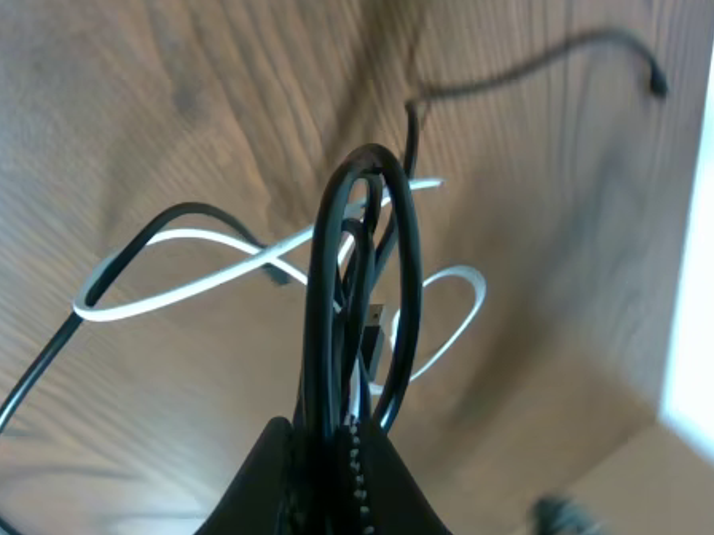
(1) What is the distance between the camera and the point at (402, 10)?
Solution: 25.8 cm
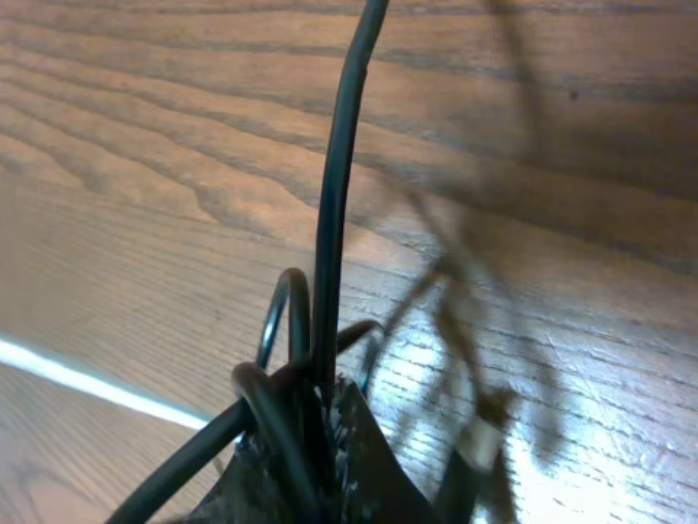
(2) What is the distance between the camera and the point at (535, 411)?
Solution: 13.0 cm
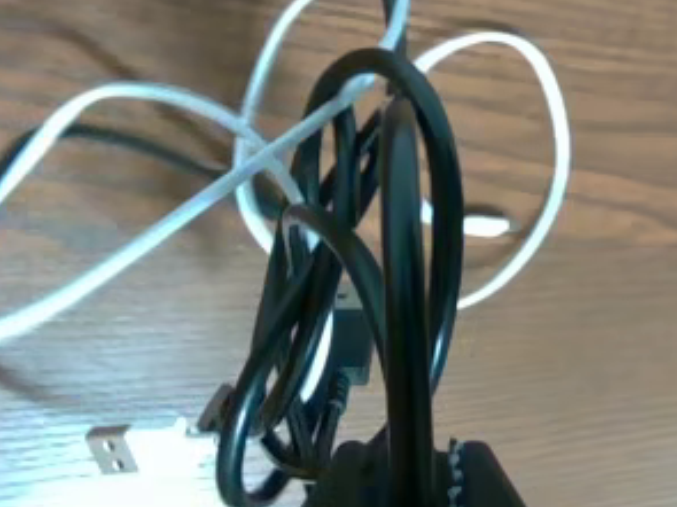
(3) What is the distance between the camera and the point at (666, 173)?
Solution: 34.3 cm
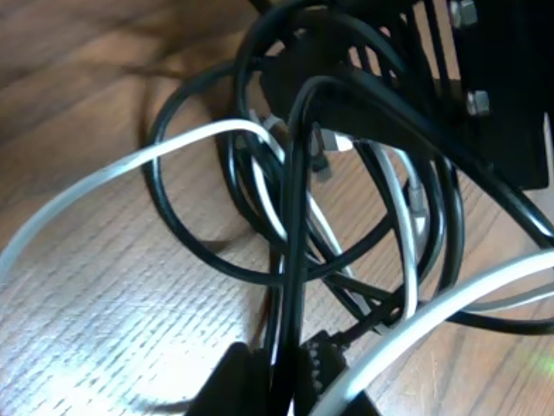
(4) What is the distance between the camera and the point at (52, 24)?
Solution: 14.3 cm
